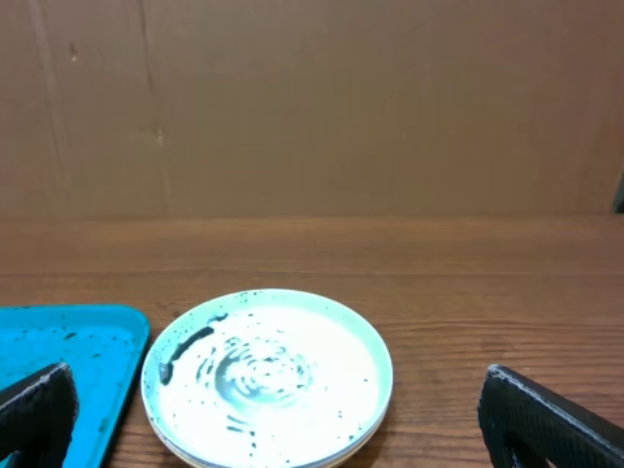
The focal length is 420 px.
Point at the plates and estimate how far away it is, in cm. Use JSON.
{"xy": [293, 351], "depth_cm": 34.6}
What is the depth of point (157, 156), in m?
0.591
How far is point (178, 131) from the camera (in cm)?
57.6
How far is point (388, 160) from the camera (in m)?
0.578
